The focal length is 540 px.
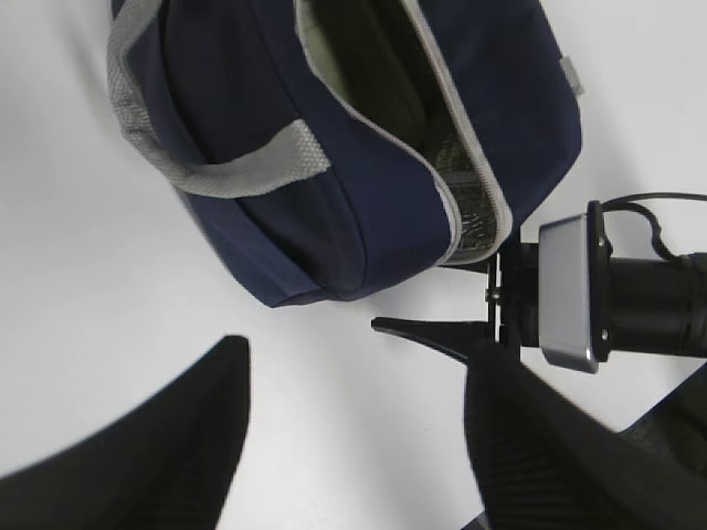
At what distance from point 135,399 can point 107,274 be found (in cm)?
8.8

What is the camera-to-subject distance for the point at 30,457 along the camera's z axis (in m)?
0.355

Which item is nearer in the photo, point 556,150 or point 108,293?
point 556,150

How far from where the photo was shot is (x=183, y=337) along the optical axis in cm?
38.8

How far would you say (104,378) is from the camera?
14.61 inches

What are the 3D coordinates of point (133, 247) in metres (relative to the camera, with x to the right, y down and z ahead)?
(-0.154, 0.001, 0.382)

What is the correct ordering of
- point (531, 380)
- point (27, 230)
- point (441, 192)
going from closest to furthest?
point (531, 380), point (441, 192), point (27, 230)

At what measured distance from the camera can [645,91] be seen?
52.5 cm

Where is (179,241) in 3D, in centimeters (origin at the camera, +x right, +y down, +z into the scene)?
(-12.5, -0.4, 39.1)

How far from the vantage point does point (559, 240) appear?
260mm

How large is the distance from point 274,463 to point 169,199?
206 mm

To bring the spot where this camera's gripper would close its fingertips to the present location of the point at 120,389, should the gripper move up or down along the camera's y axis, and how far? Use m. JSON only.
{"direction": "down", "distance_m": 0.065}

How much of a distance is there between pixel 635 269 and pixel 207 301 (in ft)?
0.907

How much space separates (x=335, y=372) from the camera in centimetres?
41.7

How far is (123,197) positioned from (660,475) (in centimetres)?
37.7

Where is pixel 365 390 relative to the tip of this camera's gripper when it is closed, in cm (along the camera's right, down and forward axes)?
(0.7, 8.0, 30.2)

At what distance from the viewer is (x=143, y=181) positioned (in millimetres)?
388

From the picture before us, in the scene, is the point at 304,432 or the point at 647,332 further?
the point at 304,432

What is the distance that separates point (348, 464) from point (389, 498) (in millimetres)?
43

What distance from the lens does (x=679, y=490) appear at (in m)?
0.065

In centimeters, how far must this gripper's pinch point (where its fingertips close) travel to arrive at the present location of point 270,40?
11.8

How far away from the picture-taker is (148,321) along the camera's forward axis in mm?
381

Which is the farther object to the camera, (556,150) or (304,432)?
(304,432)

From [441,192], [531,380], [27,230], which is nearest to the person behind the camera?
[531,380]

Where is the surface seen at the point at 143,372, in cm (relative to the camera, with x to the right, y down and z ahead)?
(-14.6, 8.7, 37.8)

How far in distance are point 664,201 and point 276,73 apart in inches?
18.43

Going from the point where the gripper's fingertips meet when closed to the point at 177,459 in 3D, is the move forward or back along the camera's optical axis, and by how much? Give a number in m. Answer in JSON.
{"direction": "back", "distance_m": 0.048}
